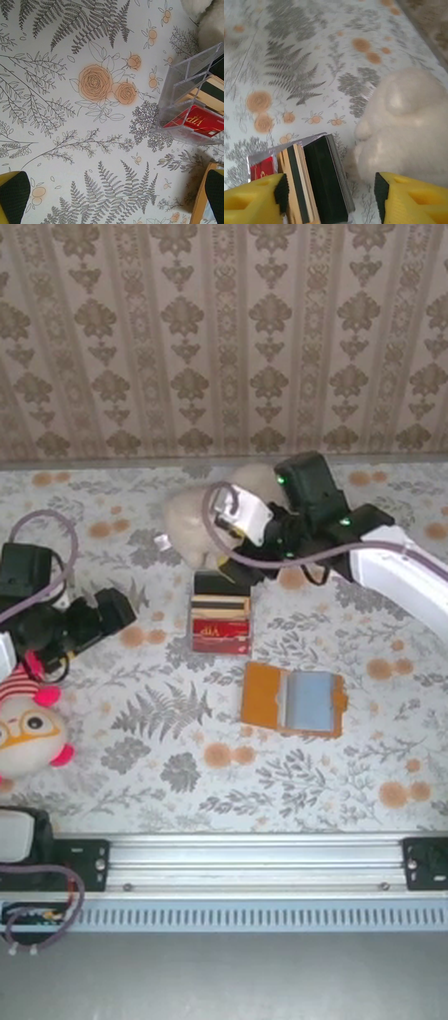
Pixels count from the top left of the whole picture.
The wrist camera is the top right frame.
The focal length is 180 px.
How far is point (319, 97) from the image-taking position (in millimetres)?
318

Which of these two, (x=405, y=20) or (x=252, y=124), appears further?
(x=405, y=20)

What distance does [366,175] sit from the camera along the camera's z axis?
0.576 ft

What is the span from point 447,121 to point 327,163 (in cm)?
13.4

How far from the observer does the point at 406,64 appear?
386 mm

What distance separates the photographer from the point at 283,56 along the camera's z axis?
1.128ft

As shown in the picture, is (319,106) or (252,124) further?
(319,106)

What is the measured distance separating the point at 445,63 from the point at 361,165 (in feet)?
1.203

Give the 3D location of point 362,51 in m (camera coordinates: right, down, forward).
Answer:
(0.056, -0.126, 0.382)

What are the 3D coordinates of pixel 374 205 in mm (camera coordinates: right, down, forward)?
(54, 131, 257)

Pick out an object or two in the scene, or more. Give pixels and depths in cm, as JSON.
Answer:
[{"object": "cream plush toy", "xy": [412, 136], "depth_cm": 18.1}]

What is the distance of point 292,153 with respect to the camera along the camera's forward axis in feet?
0.704

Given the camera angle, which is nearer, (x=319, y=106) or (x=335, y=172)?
(x=335, y=172)

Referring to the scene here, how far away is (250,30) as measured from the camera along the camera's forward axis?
35.9cm

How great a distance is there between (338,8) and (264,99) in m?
0.289

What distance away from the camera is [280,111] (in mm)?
295

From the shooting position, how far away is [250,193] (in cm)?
6.8

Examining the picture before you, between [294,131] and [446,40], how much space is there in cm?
39.3
